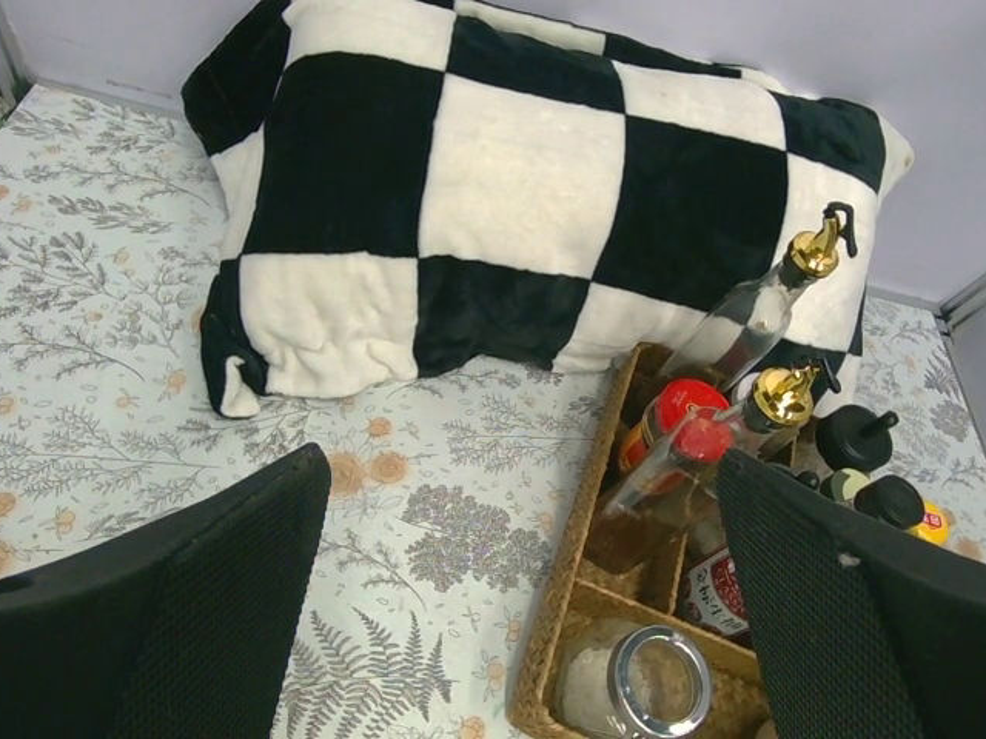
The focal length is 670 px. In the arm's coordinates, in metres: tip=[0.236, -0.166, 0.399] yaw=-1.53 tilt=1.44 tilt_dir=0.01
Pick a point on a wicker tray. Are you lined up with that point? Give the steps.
Wicker tray: at (587, 593)
Spot straight below the gripper: (376, 688)
Error right in the image ≈ 0.145 m
Error up in the image ≈ 0.066 m
Image right, in the arm's axes = (cos(yaw), sin(yaw)) = (cos(-1.53), sin(-1.53)) = (0.041, -0.999)
Image up, in the arm's axes = (-sin(yaw), cos(yaw)) = (0.999, 0.041)
Move = error right × image right + error up × image up = 0.145 × (0.041, -0.999) + 0.066 × (0.999, 0.041) = (0.072, -0.142) m
Goal = tip + move = (0.236, -0.166) + (0.072, -0.142) = (0.308, -0.308) m
Distance to move = √(0.072² + (-0.142)²) = 0.159 m
Lined up (within 0.02 m)? 0.159 ≥ 0.02, so no
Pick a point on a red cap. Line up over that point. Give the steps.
Red cap: at (687, 393)
Spot straight below the gripper: (376, 688)
Error right in the image ≈ 0.201 m
Error up in the image ≈ 0.203 m
Image right, in the arm's axes = (cos(yaw), sin(yaw)) = (cos(-1.53), sin(-1.53)) = (0.041, -0.999)
Image up, in the arm's axes = (-sin(yaw), cos(yaw)) = (0.999, 0.041)
Move = error right × image right + error up × image up = 0.201 × (0.041, -0.999) + 0.203 × (0.999, 0.041) = (0.211, -0.192) m
Goal = tip + move = (0.236, -0.166) + (0.211, -0.192) = (0.447, -0.358) m
Distance to move = √(0.211² + (-0.192)²) = 0.285 m
Lined up before moving (within 0.02 m)? 0.285 ≥ 0.02, so no
